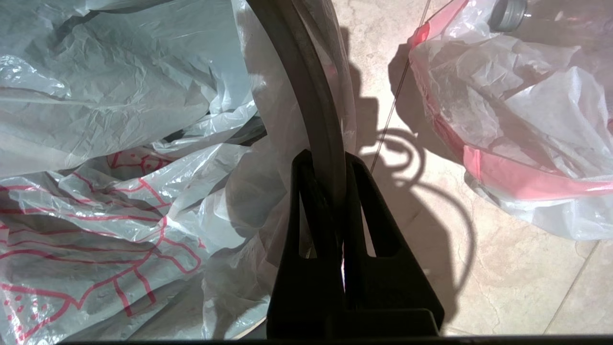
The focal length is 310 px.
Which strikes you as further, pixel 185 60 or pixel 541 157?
pixel 185 60

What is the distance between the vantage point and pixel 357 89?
0.36 m

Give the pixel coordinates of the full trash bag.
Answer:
(527, 120)

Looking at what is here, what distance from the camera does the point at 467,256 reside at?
15.77 inches

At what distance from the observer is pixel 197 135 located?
0.961ft

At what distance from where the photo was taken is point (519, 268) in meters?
0.40

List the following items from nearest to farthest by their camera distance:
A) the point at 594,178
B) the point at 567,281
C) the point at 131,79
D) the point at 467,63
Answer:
the point at 594,178, the point at 467,63, the point at 131,79, the point at 567,281

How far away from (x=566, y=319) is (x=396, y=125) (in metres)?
0.36

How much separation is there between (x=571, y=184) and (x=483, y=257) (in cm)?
29.9

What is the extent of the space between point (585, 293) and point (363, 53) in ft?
1.40

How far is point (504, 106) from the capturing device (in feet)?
0.47

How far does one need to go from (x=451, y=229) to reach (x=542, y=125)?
0.963 feet

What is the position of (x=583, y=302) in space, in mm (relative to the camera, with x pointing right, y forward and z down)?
(369, 401, 173)

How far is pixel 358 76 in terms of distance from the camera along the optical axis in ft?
1.14

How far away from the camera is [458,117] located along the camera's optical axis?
18.1 cm

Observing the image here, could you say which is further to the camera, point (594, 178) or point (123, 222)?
point (123, 222)

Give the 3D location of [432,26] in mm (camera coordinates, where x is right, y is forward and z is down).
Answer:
(123, 298, -143)

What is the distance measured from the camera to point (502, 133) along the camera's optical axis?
0.514ft
